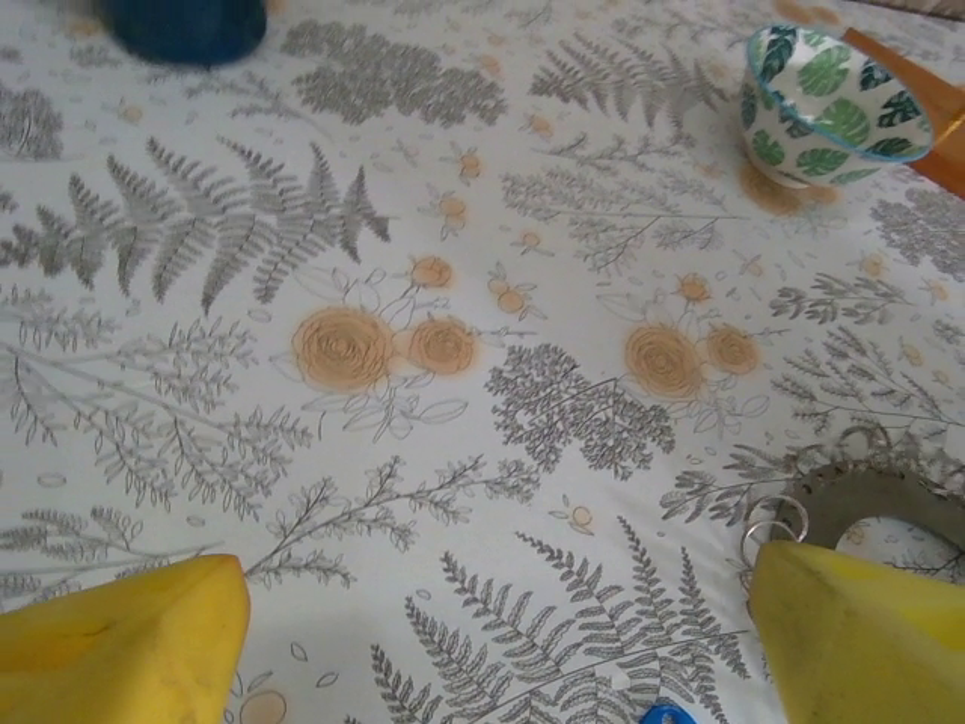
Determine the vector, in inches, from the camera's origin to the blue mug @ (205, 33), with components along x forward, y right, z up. 11.2, -5.4, 6.4
